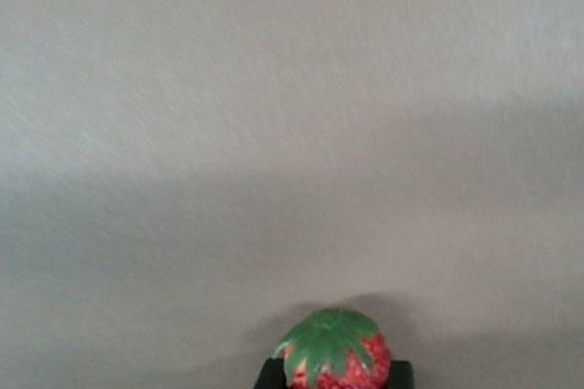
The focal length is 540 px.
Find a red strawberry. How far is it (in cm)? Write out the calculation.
Position in the image: (333, 381)
Opposite edges: (285, 370), (389, 370)
Size in the image = 389 − 285 = 104 px
Real size ≈ 2.8 cm
Depth = focal length × real size / size in the image = 540 × 2.8 / 104 = 14.5 cm
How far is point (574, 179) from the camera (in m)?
0.159
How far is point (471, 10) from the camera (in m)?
0.152
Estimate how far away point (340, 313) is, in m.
0.156
